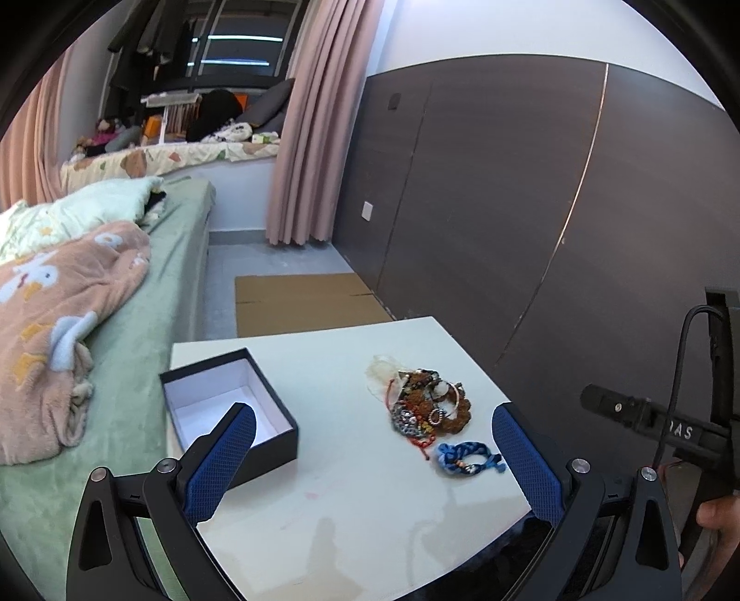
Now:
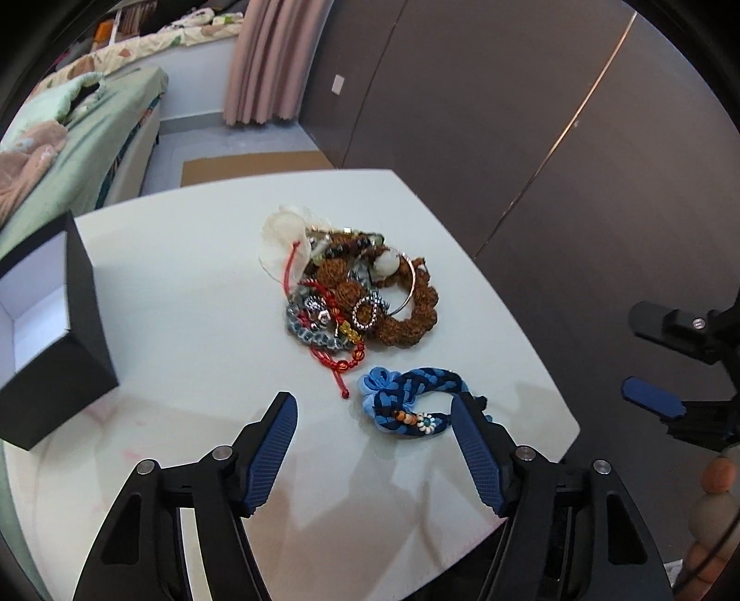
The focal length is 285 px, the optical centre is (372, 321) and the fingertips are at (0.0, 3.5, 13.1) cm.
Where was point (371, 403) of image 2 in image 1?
[443, 458]
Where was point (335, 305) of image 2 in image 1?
[419, 413]
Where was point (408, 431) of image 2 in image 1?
[462, 471]
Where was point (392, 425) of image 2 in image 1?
[454, 467]
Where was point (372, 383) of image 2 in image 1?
[442, 450]
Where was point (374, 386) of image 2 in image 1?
[443, 451]
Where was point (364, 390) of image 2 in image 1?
[438, 453]
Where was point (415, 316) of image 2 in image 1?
[459, 416]
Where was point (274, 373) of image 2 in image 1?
[390, 449]
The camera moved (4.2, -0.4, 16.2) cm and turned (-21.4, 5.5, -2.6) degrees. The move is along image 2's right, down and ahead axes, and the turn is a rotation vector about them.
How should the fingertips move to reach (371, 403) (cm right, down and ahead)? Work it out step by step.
Match in image 1: (443, 458)
Lens distortion: too large to triangulate
Depth ~ 14.7 cm
Right of the camera ~ 0.0 cm
Down from the camera ~ 4.4 cm
Offset = (right, down, depth) - fingertips = (0.0, 4.4, 14.7) - (0.0, 3.5, 13.1) = (0.0, 0.9, 1.6) cm
Between the fingers? maybe
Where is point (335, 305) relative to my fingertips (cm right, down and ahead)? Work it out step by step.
Match in image 1: (419, 413)
Lens distortion: small
With the camera's turn undone = (419, 413) rotated by (21.4, -5.5, 2.6) degrees = (388, 304)
Disparity in x = 388 - 335 = 53 px
Pixels from centre = 388 - 372 = 16 px
Depth = (focal length * move right - pixels from centre * move ahead) / disparity = (285 * 4.2 - 16 * 16.2) / 53 = (1197 - 259.2) / 53 = 937.8 / 53 = 17.7 cm
Right of the camera = (x - centre x) * depth / focal length = (335 - 372) * 17.7 / 285 = -2.3 cm
Down from the camera = (y - centre y) * depth / focal length = (305 - 321) * 17.7 / 285 = -1.0 cm
Offset = (right, down, depth) - fingertips = (-2.3, -1.0, 17.7) - (0.0, 3.5, 13.1) = (-2.3, -4.5, 4.6) cm
Between the fingers? no
